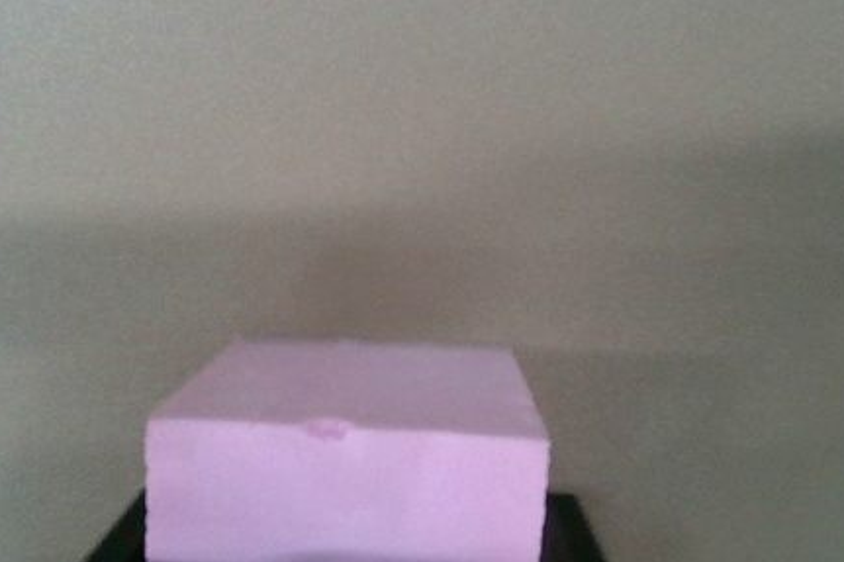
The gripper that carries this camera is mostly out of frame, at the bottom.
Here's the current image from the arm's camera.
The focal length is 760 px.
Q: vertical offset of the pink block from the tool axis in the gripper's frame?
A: Just 31 mm up.
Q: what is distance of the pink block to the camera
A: 115 mm or so.
